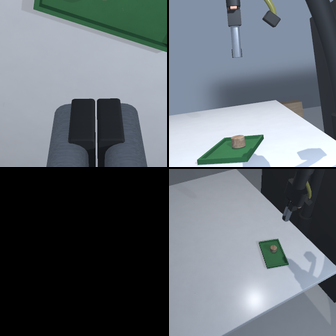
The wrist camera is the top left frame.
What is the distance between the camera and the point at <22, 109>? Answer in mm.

Roughly 477 millimetres

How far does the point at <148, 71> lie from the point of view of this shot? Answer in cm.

Roughly 37.3 centimetres

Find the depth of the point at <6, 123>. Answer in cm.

Roughly 51.6 centimetres

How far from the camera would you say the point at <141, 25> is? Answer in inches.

Roughly 12.7 inches

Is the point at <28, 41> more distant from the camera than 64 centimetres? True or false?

False

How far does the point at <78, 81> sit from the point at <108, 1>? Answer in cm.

Roughly 14.1 centimetres

